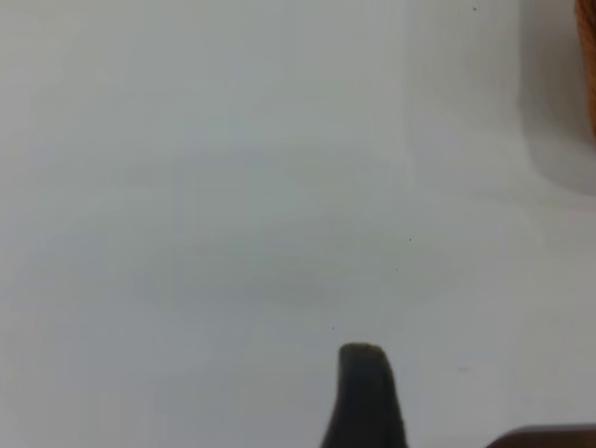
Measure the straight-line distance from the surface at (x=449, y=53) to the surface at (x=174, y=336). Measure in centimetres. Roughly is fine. 31
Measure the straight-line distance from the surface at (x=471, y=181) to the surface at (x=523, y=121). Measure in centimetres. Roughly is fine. 7
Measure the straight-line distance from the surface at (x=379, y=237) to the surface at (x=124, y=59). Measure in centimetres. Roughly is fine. 25
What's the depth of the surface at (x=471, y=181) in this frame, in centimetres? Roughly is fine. 55
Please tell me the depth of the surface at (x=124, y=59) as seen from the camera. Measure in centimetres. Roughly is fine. 59
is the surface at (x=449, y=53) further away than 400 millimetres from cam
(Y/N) Y
